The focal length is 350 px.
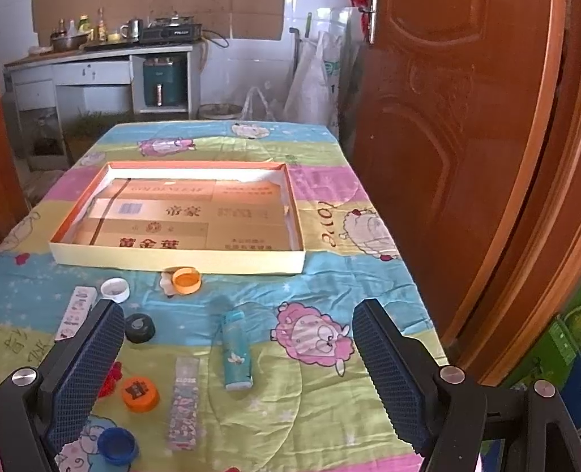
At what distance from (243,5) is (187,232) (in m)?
2.044

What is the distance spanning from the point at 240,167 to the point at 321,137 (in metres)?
0.298

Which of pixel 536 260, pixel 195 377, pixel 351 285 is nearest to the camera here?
pixel 195 377

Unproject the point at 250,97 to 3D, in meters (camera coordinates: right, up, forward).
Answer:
(-0.168, 0.617, 1.465)

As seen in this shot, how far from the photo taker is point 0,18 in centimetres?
153.6

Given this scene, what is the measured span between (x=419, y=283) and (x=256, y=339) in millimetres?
657

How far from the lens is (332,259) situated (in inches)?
16.66

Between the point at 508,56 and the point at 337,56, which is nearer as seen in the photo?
the point at 508,56

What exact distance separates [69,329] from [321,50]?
1519 mm

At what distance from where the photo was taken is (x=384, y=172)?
1066 millimetres

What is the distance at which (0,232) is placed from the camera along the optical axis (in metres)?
0.371

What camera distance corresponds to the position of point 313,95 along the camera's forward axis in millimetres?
1551

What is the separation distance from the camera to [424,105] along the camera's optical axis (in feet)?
2.604

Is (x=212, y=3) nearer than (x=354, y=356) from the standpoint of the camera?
No

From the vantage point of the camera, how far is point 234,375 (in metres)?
0.273

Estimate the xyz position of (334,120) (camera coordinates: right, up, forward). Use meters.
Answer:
(0.225, 0.558, 1.646)

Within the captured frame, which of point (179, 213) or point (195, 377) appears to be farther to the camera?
point (179, 213)

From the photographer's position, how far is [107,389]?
0.796 ft

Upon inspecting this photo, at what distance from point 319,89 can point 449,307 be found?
1.185m

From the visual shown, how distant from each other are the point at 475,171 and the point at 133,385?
2.194 feet

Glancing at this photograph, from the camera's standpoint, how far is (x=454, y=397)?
2.82 inches

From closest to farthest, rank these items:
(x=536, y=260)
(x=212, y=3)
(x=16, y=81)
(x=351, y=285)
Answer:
(x=351, y=285) → (x=536, y=260) → (x=16, y=81) → (x=212, y=3)

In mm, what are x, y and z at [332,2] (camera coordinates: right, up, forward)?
(325, 1507, 1912)
